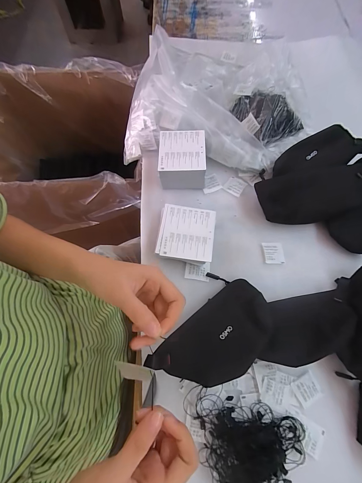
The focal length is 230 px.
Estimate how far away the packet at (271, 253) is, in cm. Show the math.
Opposite edges: (263, 253), (284, 253)
Actual span: about 3.9 cm
Apparent span = 284 - 263 = 21 px
Distance = focal length * actual span / apparent span = 230 * 3.9 / 21 = 42.7 cm
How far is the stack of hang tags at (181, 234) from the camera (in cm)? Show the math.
Opposite edges: (159, 231), (213, 239)
Actual span: about 10.2 cm
Apparent span = sqrt((213 - 159)^2 + (239 - 231)^2) = 55 px
Distance = focal length * actual span / apparent span = 230 * 10.2 / 55 = 42.7 cm
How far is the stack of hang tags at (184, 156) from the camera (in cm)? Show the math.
Opposite edges: (180, 130), (180, 189)
Actual span: about 12.0 cm
Apparent span = 189 - 130 = 59 px
Distance = focal length * actual span / apparent span = 230 * 12.0 / 59 = 46.8 cm
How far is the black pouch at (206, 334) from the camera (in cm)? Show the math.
Opposite edges: (152, 370), (249, 282)
Actual span: about 17.8 cm
Apparent span = sqrt((249 - 152)^2 + (370 - 282)^2) = 131 px
Distance = focal length * actual span / apparent span = 230 * 17.8 / 131 = 31.3 cm
